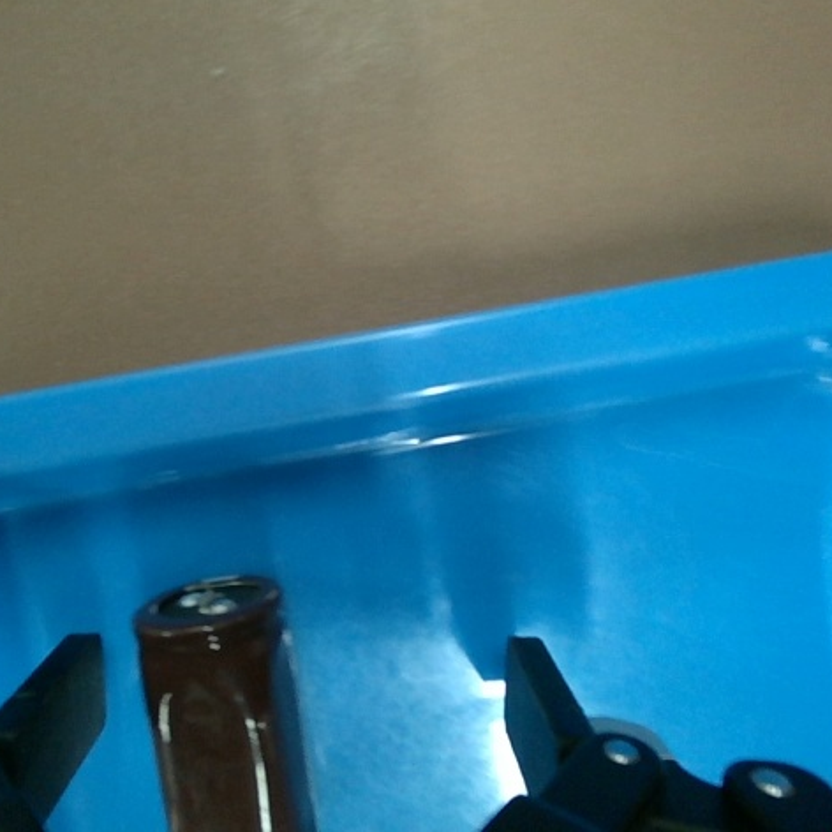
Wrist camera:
Left/right offset of the blue tray at pixel (649, 478) with respect to the end effector (cm)? A rough figure will do.
I'd say 8 centimeters to the right.
Distance from the end of the fingers to the dark brown capacitor at pixel (210, 637), please. In cm, please. A rough figure will do.
It measures 4 centimeters.
My hand camera: how far up or down to the blue tray at pixel (649, 478) from my aim (cm)? A rough figure will do.
Roughly 5 centimeters up.
